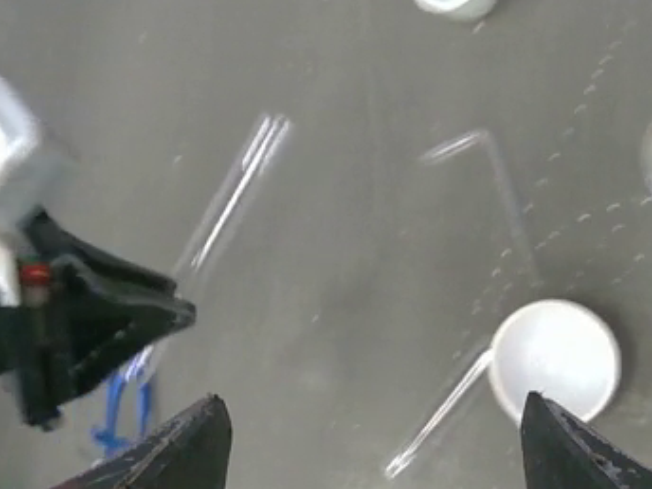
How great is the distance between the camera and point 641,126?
37.3cm

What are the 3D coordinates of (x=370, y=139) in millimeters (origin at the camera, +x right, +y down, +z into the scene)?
(28, -64, 463)

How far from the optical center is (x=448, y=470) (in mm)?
405

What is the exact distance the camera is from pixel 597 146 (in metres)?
0.384

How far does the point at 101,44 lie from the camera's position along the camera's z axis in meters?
0.615

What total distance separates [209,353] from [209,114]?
0.549ft

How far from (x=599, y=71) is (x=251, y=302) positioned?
25.8 centimetres

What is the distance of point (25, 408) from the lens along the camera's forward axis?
1.075 feet

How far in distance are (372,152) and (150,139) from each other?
0.632 feet

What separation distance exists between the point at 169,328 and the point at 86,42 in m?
0.325

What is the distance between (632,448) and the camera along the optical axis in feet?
1.154

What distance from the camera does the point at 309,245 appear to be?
1.568 feet

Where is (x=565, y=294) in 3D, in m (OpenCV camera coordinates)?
(0.127, 0.026, 0.382)

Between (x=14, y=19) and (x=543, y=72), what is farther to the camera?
(x=14, y=19)

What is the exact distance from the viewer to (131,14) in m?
0.600

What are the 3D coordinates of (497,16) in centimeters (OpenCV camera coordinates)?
(9.8, -12.9, 42.7)

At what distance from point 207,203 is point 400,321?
17.5 centimetres

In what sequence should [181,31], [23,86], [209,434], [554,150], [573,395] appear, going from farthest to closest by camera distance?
[23,86], [181,31], [554,150], [573,395], [209,434]

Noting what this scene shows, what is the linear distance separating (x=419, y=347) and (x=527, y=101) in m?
0.151

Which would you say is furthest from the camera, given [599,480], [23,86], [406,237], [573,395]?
[23,86]

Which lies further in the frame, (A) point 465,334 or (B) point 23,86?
(B) point 23,86

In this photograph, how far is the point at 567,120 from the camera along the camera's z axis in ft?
1.296

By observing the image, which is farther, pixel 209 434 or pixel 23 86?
pixel 23 86
